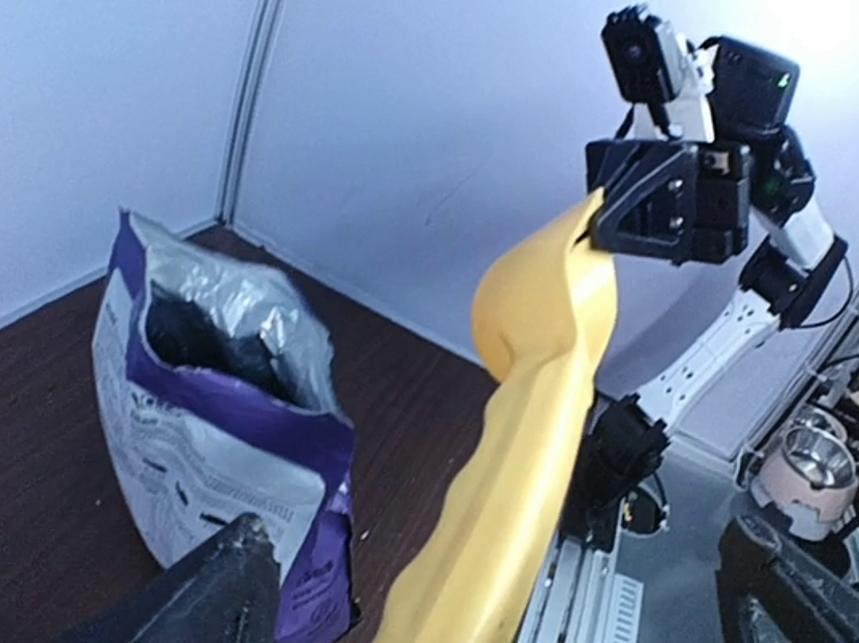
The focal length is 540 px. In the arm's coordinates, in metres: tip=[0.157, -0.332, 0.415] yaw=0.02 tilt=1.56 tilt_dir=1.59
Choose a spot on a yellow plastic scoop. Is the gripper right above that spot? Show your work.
Yellow plastic scoop: pixel (546, 304)
Spot straight below the gripper: (478, 585)
Offset right in the image: about 0.011 m
Offset up in the image: about 0.085 m
Image right, in the arm's axes = (cos(yaw), sin(yaw)) = (cos(0.02), sin(0.02)) = (1.000, 0.020)
Image up, in the arm's axes = (-sin(yaw), cos(yaw)) = (-0.020, 1.000)
Move = offset right * image right + offset up * image up = 0.011 * (1.000, 0.020) + 0.085 * (-0.020, 1.000) = (0.009, 0.085) m
New position = tip + move = (0.157, -0.332) + (0.009, 0.085) = (0.166, -0.247) m
Length of the move = sqrt(0.009^2 + 0.085^2) = 0.085 m
Lined up (within 0.02 m)? 0.085 >= 0.02, so no
